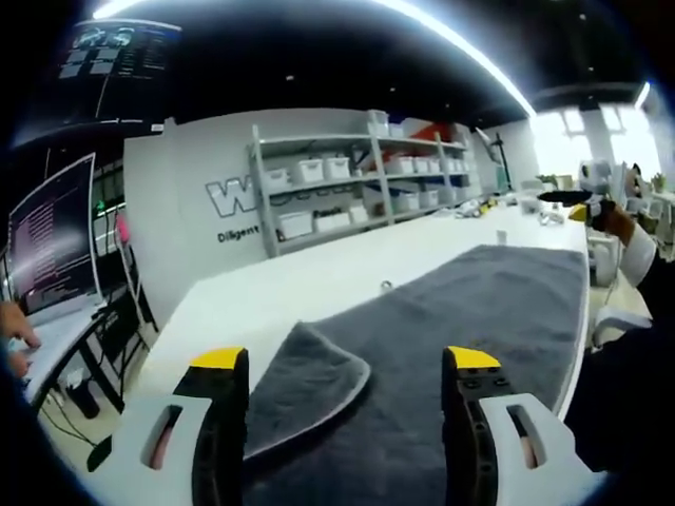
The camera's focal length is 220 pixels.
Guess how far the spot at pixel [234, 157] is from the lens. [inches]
Its depth is about 97.4 inches.
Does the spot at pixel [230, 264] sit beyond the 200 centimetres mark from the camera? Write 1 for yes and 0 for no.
1
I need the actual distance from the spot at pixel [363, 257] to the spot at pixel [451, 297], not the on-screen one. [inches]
Around 16.5 inches, point to point.
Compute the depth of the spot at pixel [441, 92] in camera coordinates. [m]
Close to 3.017 metres.
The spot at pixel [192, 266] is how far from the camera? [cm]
Roughly 218.5 centimetres from the viewpoint.
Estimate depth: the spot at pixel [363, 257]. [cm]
The depth is 72.2 centimetres.
